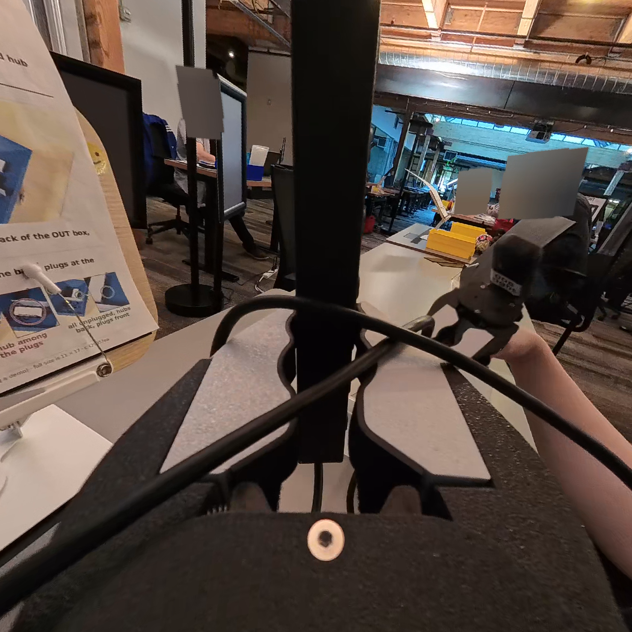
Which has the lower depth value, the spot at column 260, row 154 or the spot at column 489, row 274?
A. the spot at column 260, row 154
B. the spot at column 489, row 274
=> B
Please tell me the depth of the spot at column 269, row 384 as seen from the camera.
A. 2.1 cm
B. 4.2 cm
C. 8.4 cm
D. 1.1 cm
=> C
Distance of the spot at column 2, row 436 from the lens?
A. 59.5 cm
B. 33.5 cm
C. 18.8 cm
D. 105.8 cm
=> B
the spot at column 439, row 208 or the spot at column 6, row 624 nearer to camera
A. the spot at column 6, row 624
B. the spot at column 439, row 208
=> A
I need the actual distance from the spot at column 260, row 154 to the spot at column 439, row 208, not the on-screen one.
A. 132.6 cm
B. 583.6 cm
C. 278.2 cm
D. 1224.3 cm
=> A
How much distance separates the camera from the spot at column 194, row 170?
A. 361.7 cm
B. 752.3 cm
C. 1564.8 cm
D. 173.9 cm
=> D
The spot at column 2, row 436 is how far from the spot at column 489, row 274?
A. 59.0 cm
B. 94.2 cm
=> A
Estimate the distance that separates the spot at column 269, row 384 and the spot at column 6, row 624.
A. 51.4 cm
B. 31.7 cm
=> B
